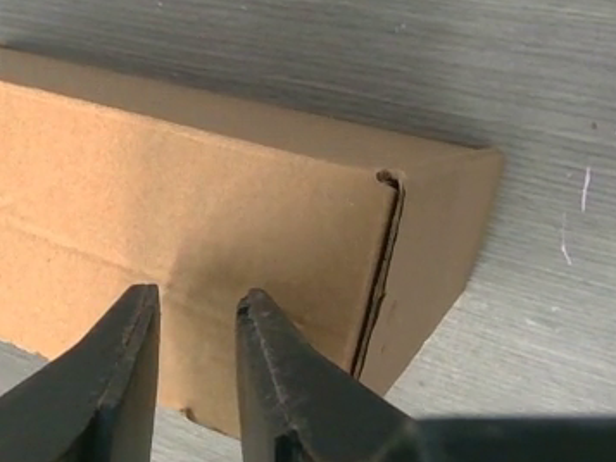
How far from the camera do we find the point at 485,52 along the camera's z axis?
1.008 feet

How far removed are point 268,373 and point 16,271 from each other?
0.094 m

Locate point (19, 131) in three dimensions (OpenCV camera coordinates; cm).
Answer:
(-6.7, -2.3, 16.6)

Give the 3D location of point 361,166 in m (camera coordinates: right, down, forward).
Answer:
(0.010, -0.012, 0.144)

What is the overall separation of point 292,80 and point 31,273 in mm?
193

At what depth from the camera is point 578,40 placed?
29.7 centimetres

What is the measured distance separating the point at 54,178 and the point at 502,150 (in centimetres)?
20.0

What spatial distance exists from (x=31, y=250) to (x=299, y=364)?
0.091 m

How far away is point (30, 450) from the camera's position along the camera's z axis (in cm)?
6.8

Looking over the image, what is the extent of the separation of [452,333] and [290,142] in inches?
7.06

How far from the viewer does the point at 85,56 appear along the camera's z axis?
1.204 ft

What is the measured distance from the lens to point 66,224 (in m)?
0.163

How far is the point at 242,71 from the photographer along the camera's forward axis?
1.120 feet

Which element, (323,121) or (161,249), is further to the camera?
(323,121)

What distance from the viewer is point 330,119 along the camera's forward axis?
302 millimetres

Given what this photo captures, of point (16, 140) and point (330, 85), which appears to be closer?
point (16, 140)

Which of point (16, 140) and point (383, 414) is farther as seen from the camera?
point (16, 140)

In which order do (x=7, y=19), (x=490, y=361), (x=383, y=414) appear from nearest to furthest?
(x=383, y=414)
(x=490, y=361)
(x=7, y=19)

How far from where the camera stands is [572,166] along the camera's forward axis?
0.303 meters

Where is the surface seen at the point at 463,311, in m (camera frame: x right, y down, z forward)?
(0.063, 0.033, 0.322)

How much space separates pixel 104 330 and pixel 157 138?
0.054 meters

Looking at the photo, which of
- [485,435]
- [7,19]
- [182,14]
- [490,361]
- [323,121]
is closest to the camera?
[485,435]

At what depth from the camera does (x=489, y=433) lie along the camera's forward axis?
0.116ft
